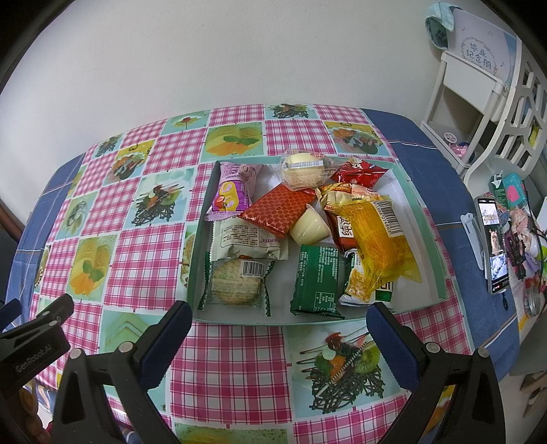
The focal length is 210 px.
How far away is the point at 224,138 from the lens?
0.36m

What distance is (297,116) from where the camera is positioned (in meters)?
0.40

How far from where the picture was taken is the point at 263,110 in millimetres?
413

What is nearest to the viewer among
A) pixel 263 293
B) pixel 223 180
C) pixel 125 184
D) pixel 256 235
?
pixel 263 293

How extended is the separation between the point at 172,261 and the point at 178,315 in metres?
0.18

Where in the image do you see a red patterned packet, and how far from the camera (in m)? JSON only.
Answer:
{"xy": [280, 208], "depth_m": 0.244}

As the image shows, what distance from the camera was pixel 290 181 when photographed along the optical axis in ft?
0.87

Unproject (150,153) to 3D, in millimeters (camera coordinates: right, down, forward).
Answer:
(-267, -184, 358)

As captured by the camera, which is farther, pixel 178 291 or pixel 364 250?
pixel 178 291

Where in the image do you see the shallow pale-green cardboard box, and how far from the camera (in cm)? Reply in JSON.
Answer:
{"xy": [239, 318], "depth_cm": 20.5}

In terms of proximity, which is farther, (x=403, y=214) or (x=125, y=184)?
(x=125, y=184)

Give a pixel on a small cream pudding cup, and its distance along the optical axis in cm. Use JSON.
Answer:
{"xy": [309, 227], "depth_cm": 22.6}

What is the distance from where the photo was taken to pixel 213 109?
1.378ft

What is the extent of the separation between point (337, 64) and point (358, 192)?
0.38 meters

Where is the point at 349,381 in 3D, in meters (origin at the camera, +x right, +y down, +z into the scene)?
(0.071, 0.140, 0.166)

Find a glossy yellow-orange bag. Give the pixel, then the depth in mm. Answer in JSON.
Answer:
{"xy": [376, 239], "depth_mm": 178}

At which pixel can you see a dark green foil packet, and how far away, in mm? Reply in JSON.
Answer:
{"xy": [316, 280], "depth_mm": 200}

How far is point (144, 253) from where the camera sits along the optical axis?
0.25 m

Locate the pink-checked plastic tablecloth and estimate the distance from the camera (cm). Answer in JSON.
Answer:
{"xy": [232, 369], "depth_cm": 17.7}

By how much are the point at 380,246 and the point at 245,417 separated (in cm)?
20.7

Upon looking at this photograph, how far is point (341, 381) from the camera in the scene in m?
0.17

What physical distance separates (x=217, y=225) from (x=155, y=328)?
0.588 feet

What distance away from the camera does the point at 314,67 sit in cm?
36.1
